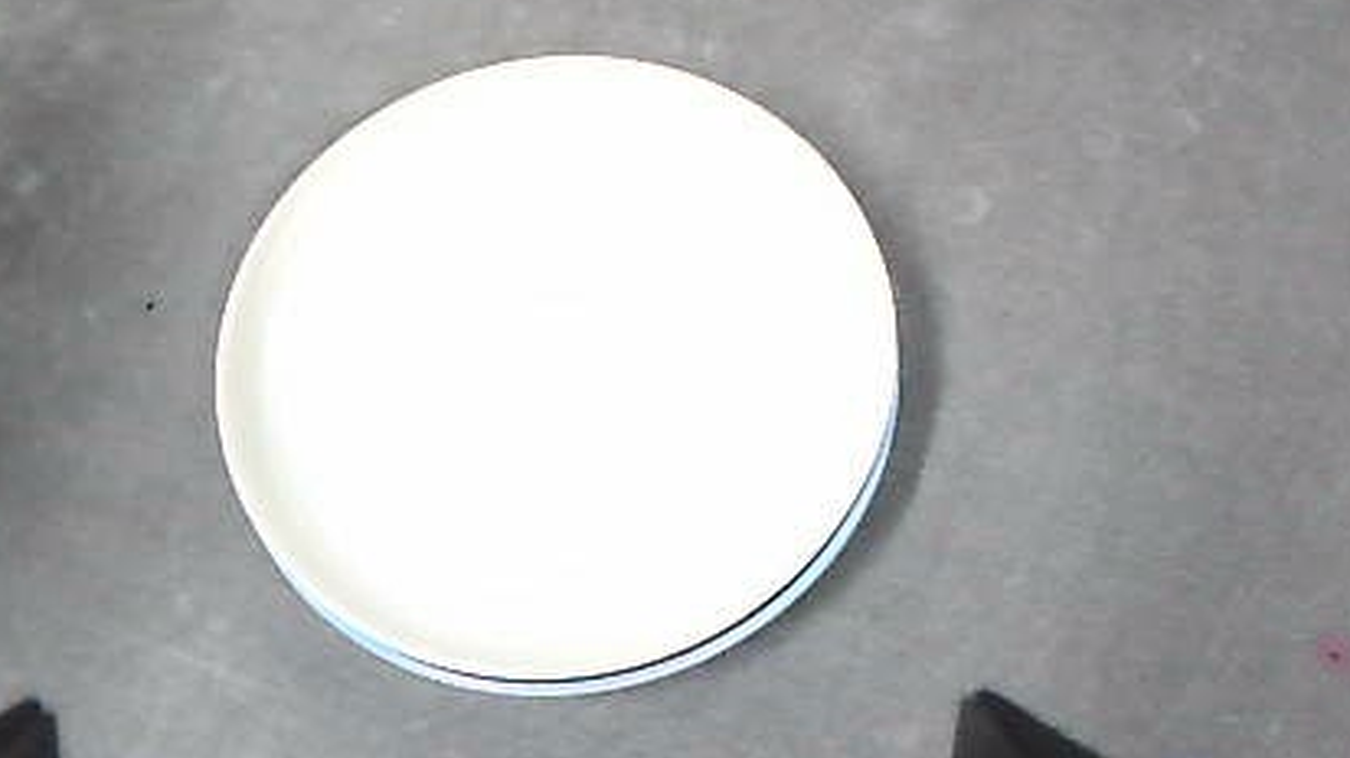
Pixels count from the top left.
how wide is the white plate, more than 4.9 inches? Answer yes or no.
Yes
